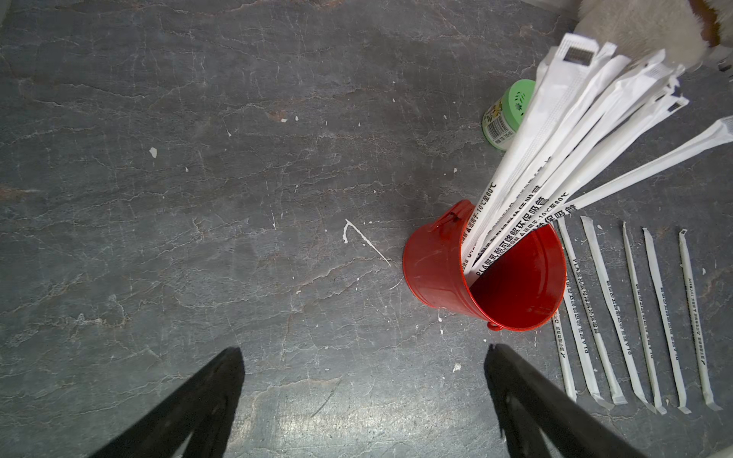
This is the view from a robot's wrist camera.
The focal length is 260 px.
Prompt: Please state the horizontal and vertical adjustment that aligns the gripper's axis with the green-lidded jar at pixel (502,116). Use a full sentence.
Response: To center the green-lidded jar at pixel (502,116) on the tool axis, the gripper moves 16.6 cm right and 5.1 cm up.

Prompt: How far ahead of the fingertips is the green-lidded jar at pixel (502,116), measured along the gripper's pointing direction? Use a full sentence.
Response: The axial distance from the jaws to the green-lidded jar at pixel (502,116) is 26.9 cm.

